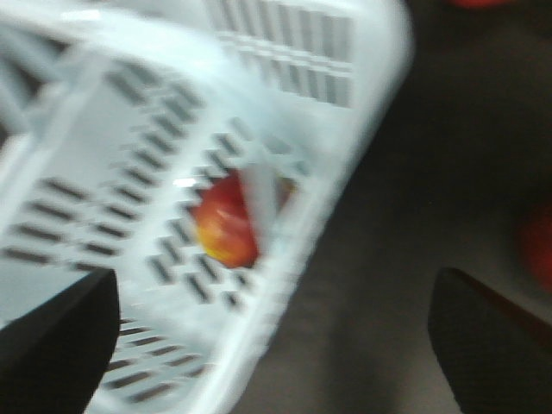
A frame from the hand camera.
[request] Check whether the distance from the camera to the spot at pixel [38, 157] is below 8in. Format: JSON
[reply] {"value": false}
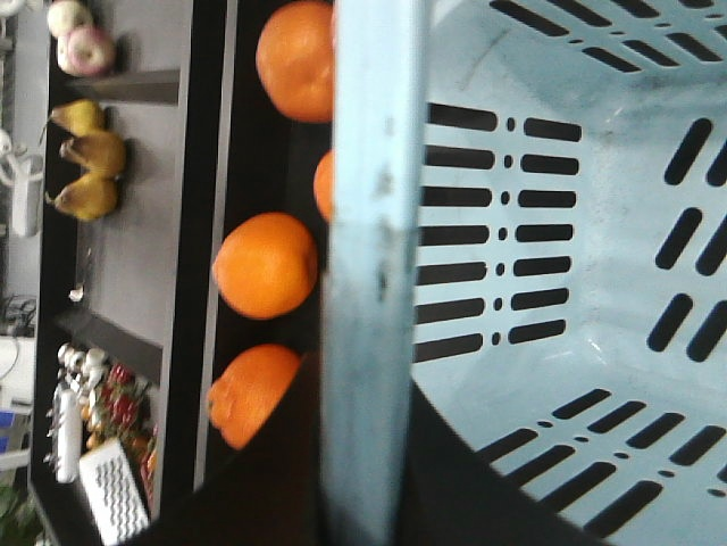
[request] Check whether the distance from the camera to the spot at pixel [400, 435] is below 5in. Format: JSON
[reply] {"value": true}
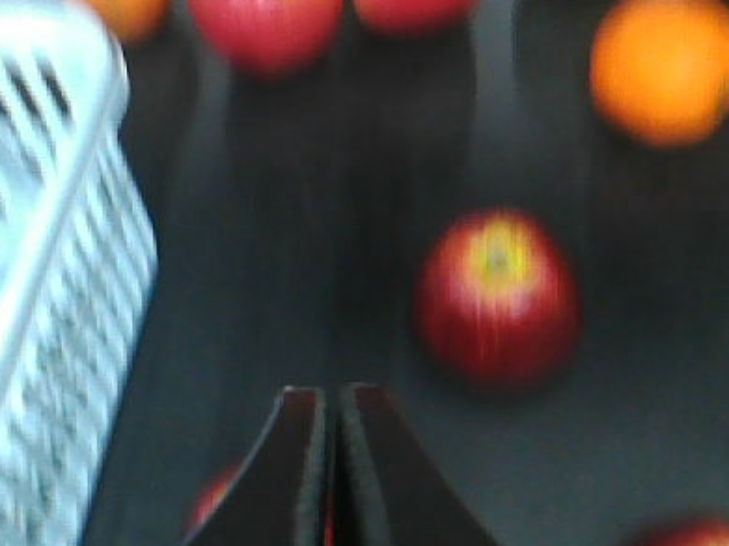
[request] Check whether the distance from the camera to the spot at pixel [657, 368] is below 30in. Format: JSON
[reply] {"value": true}
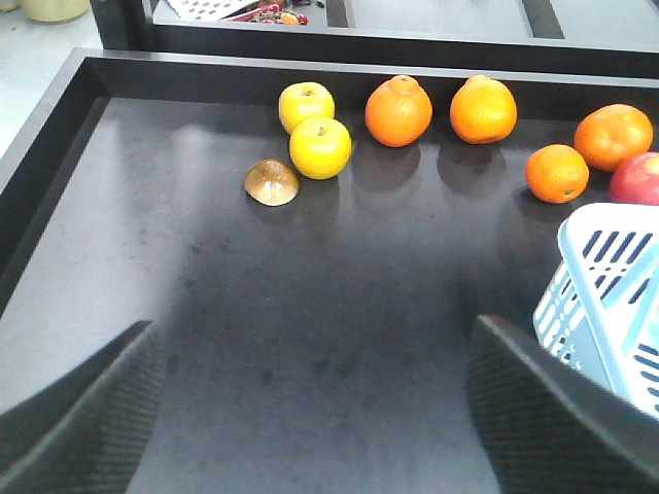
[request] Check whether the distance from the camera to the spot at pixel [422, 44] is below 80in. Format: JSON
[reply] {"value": true}
